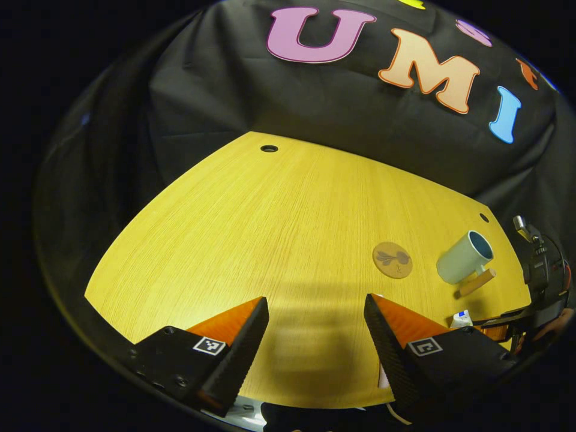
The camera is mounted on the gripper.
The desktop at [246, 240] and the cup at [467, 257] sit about 15 inches from each other.
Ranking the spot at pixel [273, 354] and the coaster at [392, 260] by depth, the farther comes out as the coaster at [392, 260].
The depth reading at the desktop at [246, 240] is 12 inches.
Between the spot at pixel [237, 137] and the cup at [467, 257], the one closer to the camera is the cup at [467, 257].
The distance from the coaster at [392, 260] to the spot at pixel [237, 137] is 28 inches.
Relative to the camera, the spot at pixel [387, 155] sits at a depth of 24 inches.
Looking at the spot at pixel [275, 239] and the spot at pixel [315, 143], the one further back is the spot at pixel [315, 143].
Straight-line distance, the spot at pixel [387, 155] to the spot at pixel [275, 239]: 23 inches.
